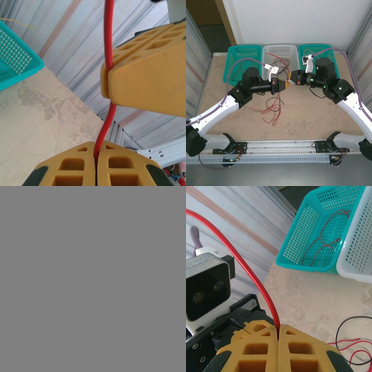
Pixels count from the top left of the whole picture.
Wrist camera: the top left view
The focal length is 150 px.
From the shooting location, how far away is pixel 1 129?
0.382 meters

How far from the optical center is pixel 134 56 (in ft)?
0.225

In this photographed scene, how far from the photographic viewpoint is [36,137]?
43.3 centimetres

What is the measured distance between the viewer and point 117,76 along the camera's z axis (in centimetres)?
6.4

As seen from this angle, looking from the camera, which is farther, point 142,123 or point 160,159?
point 142,123

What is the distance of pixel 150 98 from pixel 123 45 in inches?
1.74

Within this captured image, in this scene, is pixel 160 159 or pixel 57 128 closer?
pixel 160 159

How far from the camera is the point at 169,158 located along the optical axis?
0.372 metres

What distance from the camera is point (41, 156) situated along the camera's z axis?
1.336 feet

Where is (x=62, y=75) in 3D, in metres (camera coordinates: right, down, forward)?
(-0.151, -0.087, 0.745)

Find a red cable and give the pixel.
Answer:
[108,58]

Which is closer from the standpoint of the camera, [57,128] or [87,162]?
[87,162]

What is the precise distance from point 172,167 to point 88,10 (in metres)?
0.693

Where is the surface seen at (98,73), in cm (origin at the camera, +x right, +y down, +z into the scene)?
(2.6, -8.7, 69.0)

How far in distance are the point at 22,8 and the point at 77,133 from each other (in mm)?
596

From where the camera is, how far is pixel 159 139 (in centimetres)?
73.6

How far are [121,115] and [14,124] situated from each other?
19.29 inches

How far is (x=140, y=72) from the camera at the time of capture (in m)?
0.063
